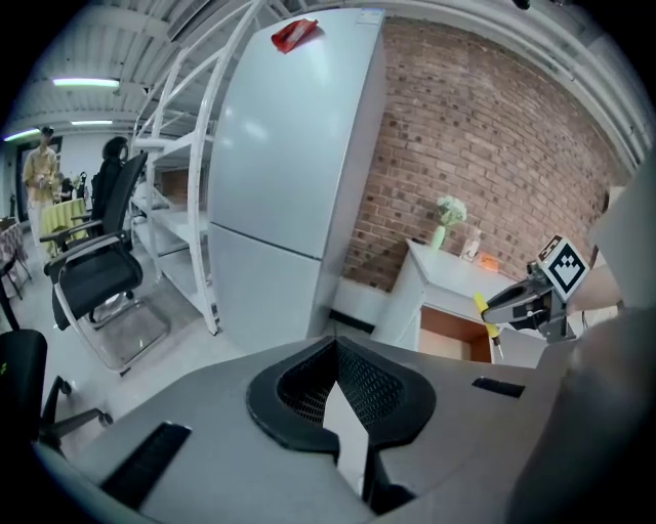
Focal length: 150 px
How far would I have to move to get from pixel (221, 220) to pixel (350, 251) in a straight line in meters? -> 0.745 meters
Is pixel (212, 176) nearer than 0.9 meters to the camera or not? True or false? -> true
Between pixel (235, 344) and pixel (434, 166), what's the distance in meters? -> 1.509 meters
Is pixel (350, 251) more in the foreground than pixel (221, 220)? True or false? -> false
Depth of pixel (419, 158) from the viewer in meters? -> 0.706 meters
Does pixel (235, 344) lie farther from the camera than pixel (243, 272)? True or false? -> true
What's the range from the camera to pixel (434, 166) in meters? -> 0.692 meters
